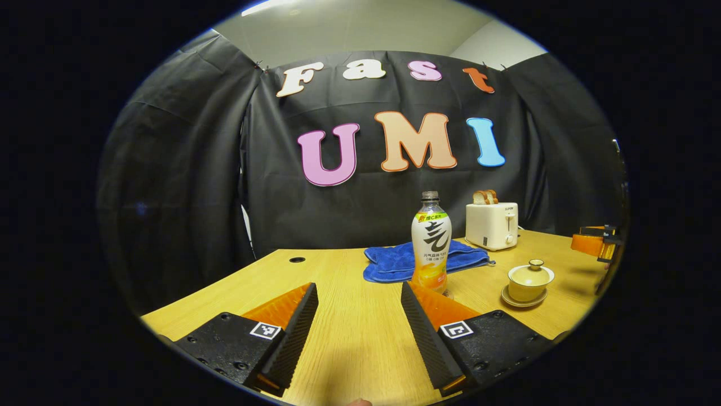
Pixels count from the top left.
How far is the spot at pixel (385, 83) from where the picture was taken?
[1] 123.8 centimeters
[2] 70.0 centimeters
Answer:
2
How far is the spot at pixel (378, 102) from where the picture was taken?
[1] 152.6 centimeters
[2] 331.1 centimeters
[3] 32.4 centimeters
[4] 70.3 centimeters
Answer:
4
How far is the spot at pixel (415, 150) from where the picture was taken?
[1] 121.1 centimeters
[2] 70.2 centimeters
[3] 208.8 centimeters
Answer:
2
How far is the spot at pixel (436, 267) from where the picture was taken?
[1] 24.1 centimeters
[2] 37.5 centimeters
[3] 15.5 centimeters
Answer:
1
